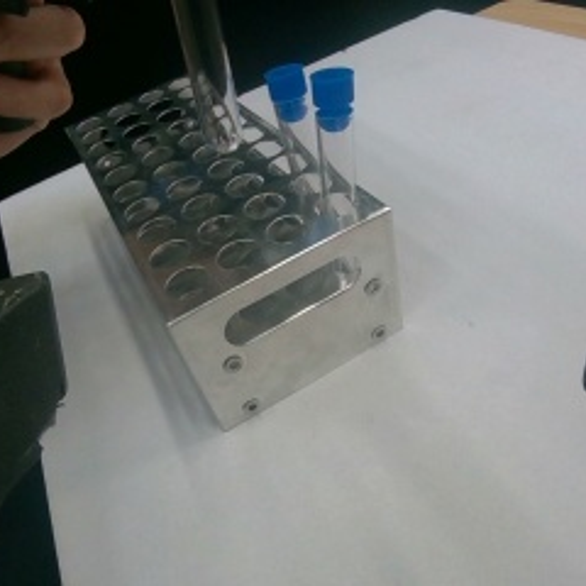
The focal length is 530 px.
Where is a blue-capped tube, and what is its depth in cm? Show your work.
Location: (330, 79)
Edge pixels: (331, 69), (335, 218)
Apparent size = sqrt((335 - 331)^2 + (218 - 69)^2) = 149 px
Actual size: about 5.8 cm
Depth = focal length * actual size / apparent size = 530 * 5.8 / 149 = 20.6 cm
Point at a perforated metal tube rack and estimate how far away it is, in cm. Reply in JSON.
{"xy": [272, 286], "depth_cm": 20.9}
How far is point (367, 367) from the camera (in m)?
0.25
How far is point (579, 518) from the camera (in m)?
0.18
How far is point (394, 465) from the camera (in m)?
0.21
